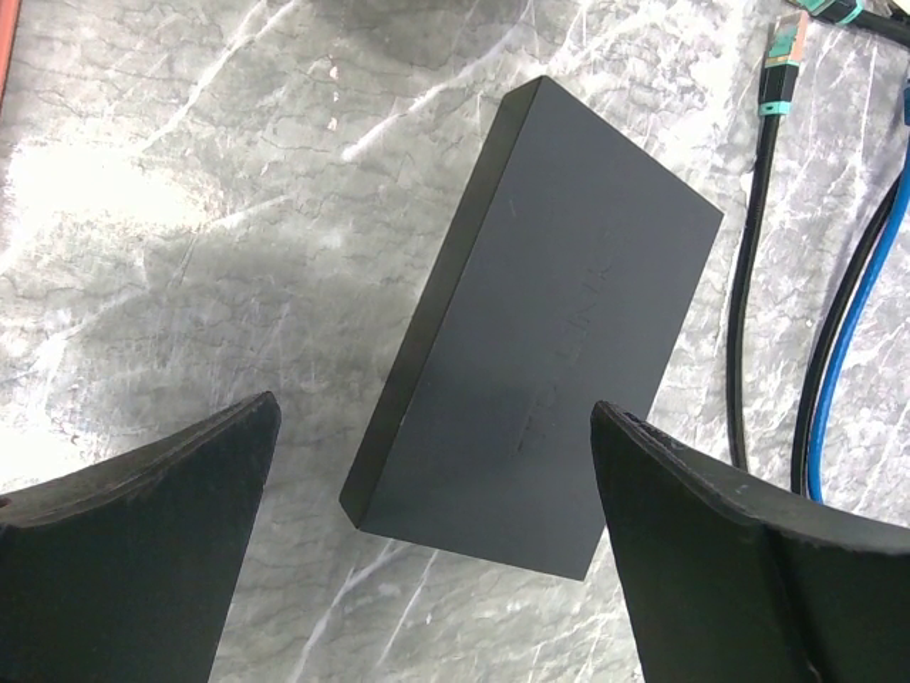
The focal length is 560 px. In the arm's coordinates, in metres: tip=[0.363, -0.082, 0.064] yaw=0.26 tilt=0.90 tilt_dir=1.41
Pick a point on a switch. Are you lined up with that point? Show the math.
Switch: at (555, 313)
Going straight down, the gripper lands at: (370, 384)
Error right in the image ~ 0.057 m
Error up in the image ~ 0.025 m
Image right, in the arm's axes = (cos(yaw), sin(yaw)) = (cos(0.26), sin(0.26)) = (0.966, 0.257)
Image up, in the arm's axes = (-sin(yaw), cos(yaw)) = (-0.257, 0.966)
Move = error right * image right + error up * image up = 0.057 * (0.966, 0.257) + 0.025 * (-0.257, 0.966) = (0.049, 0.039) m
New position = tip + move = (0.363, -0.082) + (0.049, 0.039) = (0.412, -0.043) m
Length of the move = sqrt(0.049**2 + 0.039**2) = 0.063 m
Lined up (within 0.02 m)? 0.063 >= 0.02, so no
